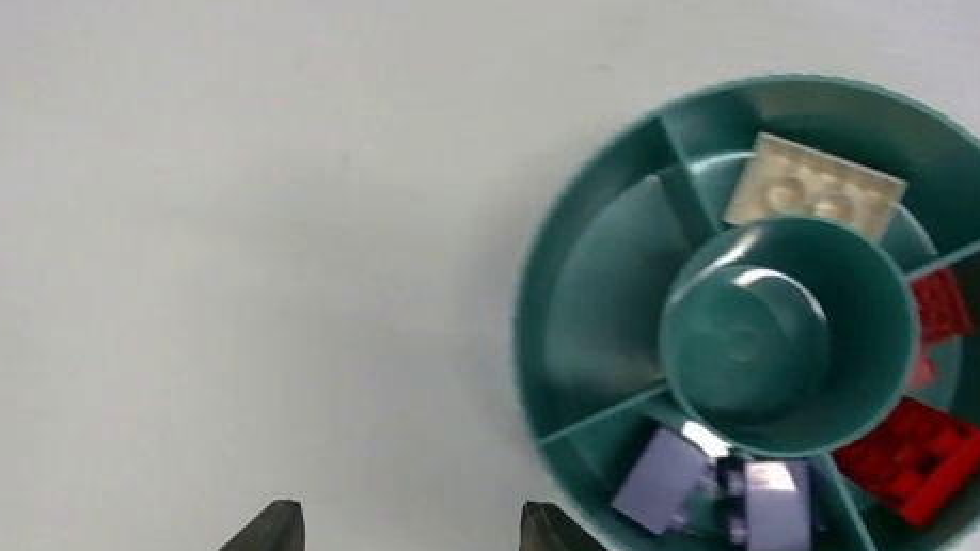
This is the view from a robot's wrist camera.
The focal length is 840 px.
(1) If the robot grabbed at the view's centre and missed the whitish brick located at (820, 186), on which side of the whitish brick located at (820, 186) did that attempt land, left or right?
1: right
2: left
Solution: 2
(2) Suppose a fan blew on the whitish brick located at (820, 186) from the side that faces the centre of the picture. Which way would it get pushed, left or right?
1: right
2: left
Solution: 1
